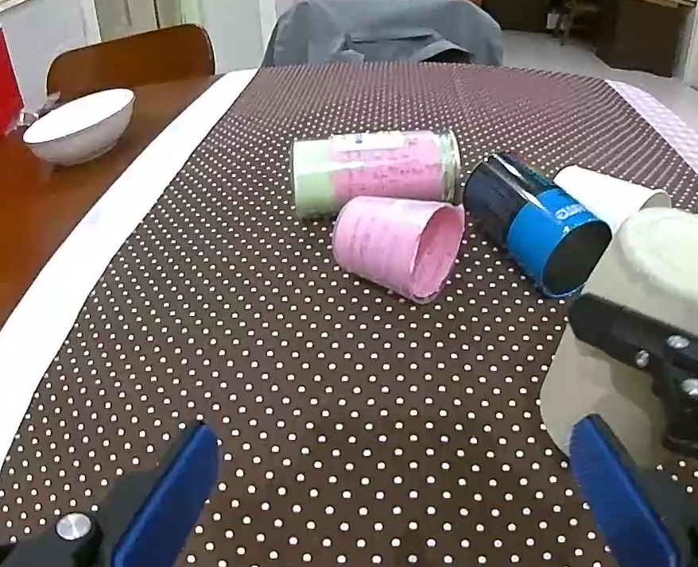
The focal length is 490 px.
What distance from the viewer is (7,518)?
21.2 cm

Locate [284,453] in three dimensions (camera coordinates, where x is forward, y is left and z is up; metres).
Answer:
(0.248, 0.035, -0.090)

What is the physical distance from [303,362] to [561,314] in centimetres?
17.6

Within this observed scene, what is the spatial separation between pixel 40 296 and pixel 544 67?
3.629 meters

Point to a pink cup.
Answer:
(401,245)

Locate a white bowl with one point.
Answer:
(79, 126)

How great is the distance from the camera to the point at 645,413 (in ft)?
0.533

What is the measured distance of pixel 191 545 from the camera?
208 millimetres

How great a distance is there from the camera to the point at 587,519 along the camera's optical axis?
20.3 cm

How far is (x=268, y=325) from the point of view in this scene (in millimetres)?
324

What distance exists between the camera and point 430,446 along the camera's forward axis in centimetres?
24.4

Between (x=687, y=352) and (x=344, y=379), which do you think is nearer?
(x=687, y=352)

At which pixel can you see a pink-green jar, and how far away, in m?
(377, 174), 0.371 m

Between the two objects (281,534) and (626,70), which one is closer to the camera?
(281,534)

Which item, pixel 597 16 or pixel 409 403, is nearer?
pixel 409 403

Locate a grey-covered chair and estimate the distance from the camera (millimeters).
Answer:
(385, 31), 955 millimeters

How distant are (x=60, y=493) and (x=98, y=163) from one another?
451mm

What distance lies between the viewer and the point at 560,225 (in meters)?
0.292

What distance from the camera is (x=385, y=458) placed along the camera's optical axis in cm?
24.1

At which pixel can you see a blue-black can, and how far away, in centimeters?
[540, 221], 30.3 centimeters

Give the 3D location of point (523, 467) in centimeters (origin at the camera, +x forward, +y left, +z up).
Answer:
(23.0, -9.0, -9.6)

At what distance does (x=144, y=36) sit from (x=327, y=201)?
0.833 m
